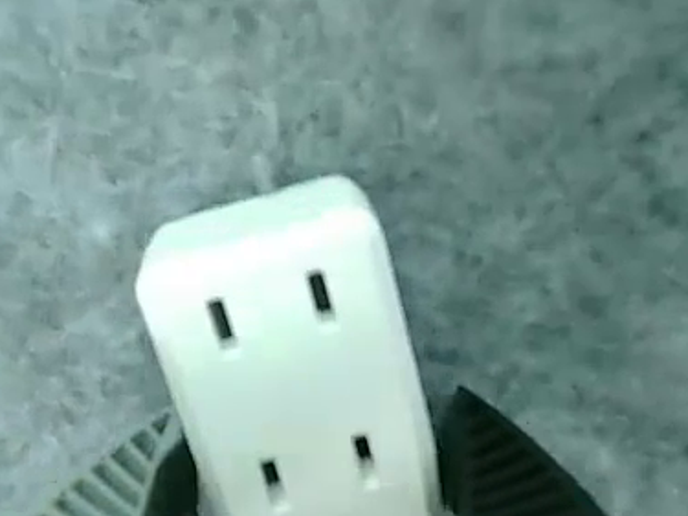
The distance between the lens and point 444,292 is 136mm.
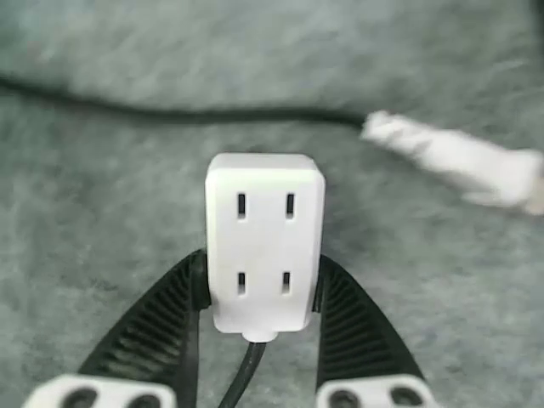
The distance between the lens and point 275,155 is 111mm.
